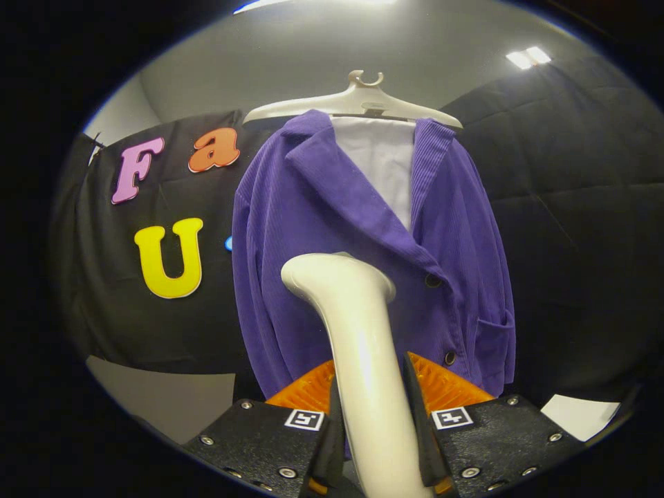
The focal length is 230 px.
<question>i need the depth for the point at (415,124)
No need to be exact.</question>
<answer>279 millimetres.</answer>
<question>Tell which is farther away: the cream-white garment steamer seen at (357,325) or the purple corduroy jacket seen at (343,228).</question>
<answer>The purple corduroy jacket.</answer>
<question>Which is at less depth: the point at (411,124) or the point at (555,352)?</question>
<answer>The point at (411,124).</answer>
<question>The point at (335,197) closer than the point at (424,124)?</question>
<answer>Yes.</answer>
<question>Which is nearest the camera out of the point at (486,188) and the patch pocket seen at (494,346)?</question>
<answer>The patch pocket seen at (494,346).</answer>
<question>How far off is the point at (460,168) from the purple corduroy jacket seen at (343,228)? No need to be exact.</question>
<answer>206 millimetres.</answer>
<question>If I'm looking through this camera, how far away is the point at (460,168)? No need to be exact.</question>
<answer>269 millimetres.</answer>
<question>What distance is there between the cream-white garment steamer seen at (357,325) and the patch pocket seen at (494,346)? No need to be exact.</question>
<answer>262 millimetres.</answer>
